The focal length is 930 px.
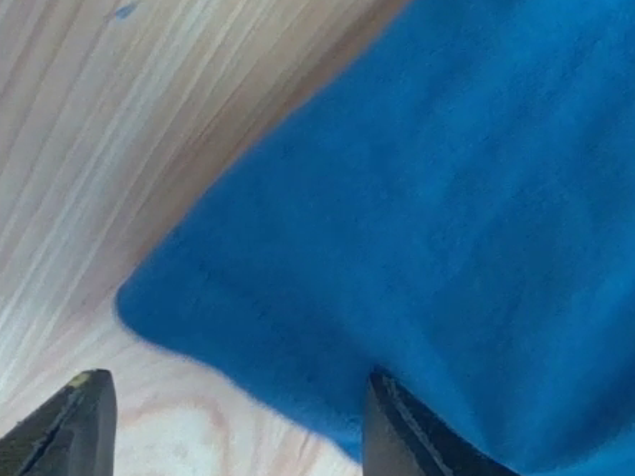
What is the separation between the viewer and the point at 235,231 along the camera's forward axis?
14.7cm

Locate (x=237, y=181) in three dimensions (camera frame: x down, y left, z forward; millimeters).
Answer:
(-9, 13, 144)

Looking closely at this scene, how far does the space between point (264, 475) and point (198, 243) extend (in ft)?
0.193

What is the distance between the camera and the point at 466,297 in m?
0.152

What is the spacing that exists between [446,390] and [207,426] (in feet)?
0.159

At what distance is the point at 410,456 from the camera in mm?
109

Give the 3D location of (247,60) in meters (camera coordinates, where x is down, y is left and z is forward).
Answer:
(-0.027, 0.011, 0.142)

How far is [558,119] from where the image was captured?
0.461 ft

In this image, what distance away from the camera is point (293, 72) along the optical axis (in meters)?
0.143

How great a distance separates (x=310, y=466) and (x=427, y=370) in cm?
3.9

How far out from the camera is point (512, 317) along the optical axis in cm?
15.2

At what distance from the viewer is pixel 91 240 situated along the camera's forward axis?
157 millimetres

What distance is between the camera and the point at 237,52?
0.141 meters

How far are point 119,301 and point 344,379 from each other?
0.041 metres

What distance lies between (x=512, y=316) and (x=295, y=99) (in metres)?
0.049

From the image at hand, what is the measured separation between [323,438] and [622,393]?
0.178 feet

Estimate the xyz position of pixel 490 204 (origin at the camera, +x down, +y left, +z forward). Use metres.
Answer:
(-0.005, -0.026, 0.146)

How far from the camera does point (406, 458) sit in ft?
0.361
